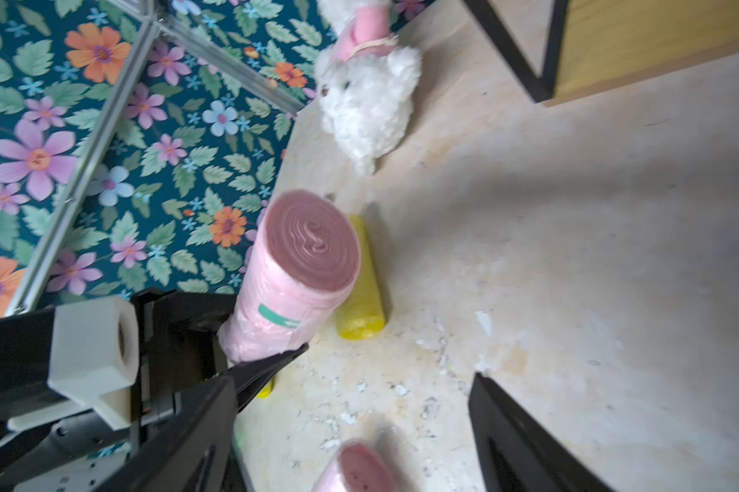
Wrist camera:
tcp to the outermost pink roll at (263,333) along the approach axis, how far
4.5 cm
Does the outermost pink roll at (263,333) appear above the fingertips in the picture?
yes
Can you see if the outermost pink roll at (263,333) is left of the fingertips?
yes
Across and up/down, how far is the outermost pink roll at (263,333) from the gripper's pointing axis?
left: 4.6 cm and down: 2.0 cm
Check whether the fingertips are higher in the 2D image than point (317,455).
yes
